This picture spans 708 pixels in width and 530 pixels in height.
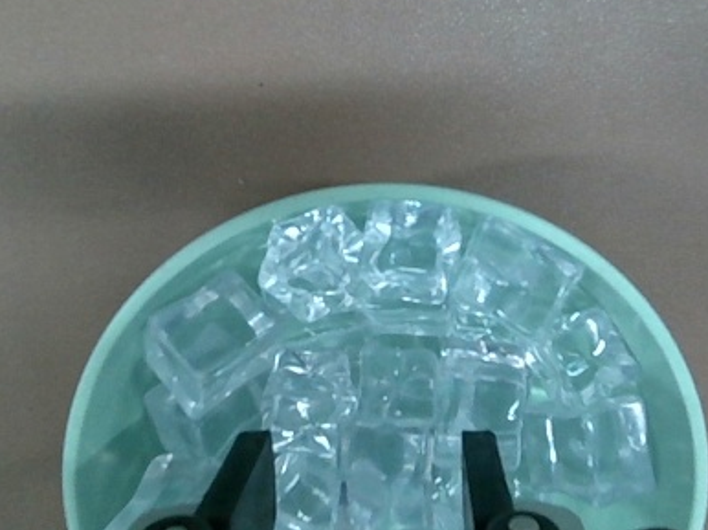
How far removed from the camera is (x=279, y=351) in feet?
0.531

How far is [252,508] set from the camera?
5.88 inches

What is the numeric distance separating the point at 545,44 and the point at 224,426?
0.121 metres

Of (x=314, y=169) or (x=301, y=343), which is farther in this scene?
(x=314, y=169)

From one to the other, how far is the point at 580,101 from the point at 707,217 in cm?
4.8

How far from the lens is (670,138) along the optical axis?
179mm

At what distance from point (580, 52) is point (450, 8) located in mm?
35

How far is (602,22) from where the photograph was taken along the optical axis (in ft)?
0.564

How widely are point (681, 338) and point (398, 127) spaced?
9.9 centimetres

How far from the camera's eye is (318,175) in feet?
0.612

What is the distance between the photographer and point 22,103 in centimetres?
18.6

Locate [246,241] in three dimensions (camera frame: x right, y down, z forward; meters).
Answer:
(-0.022, -0.005, 0.147)

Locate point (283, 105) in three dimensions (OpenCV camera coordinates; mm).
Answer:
(-18, -41, 182)

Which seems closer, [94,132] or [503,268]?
[503,268]

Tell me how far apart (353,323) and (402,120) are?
0.056 metres

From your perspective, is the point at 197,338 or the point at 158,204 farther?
the point at 158,204

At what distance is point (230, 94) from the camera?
182mm

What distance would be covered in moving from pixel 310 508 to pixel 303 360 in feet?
0.123

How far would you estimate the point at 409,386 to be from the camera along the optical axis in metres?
0.165

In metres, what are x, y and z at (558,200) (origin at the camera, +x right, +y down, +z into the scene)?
(0.055, -0.017, 0.185)

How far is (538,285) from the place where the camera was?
0.153 m

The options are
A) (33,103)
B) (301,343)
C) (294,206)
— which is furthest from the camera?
(33,103)

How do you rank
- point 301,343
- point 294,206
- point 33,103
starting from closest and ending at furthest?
1. point 294,206
2. point 301,343
3. point 33,103
